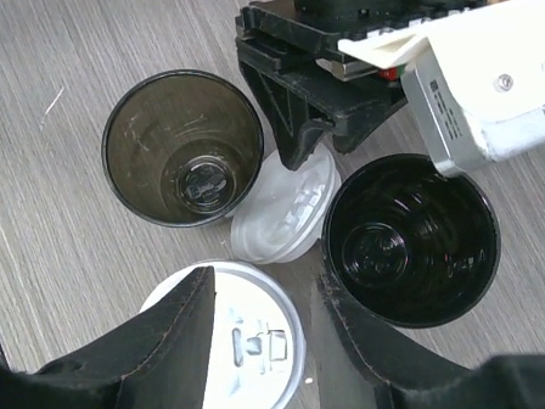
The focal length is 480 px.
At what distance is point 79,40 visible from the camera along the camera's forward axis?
1.225 feet

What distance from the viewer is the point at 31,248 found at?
0.343 metres

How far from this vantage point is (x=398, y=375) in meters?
0.070

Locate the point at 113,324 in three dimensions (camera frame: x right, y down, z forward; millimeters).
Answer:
(-113, 85, 333)

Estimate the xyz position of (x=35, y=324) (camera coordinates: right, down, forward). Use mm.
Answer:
(-169, 86, 333)

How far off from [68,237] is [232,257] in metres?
0.121

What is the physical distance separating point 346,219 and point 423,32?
16.8cm

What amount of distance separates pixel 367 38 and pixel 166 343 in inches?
5.50

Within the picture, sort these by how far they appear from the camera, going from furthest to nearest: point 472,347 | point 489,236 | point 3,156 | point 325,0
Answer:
point 3,156
point 472,347
point 489,236
point 325,0

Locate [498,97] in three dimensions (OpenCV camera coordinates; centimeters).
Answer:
(6.8, -3.2, 14.4)

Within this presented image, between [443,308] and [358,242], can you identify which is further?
[358,242]

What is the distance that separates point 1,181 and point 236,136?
183 millimetres

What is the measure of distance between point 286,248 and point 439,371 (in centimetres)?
23.0

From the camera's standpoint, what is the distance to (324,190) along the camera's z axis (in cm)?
29.1

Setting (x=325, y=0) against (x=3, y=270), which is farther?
(x=3, y=270)

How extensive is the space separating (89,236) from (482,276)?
0.262 meters

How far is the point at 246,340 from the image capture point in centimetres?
23.6

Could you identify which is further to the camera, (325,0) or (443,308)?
(443,308)

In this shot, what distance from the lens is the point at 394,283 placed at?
31.7cm

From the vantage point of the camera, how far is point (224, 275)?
0.776 ft

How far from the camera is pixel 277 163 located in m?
0.350

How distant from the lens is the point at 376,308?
246 mm

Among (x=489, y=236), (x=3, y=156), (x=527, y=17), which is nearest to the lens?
(x=527, y=17)
